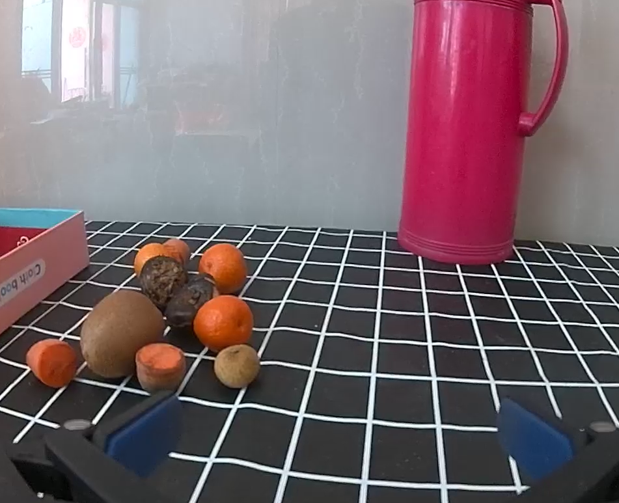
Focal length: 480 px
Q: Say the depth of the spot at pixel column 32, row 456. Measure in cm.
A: 7.5 cm
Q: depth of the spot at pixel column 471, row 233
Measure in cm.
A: 48.2 cm
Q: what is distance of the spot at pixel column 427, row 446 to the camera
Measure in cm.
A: 23.9 cm
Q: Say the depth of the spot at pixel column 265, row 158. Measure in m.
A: 0.610 m
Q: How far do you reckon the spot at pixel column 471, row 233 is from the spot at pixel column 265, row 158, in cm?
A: 27.6 cm
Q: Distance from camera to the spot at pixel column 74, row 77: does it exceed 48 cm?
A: yes
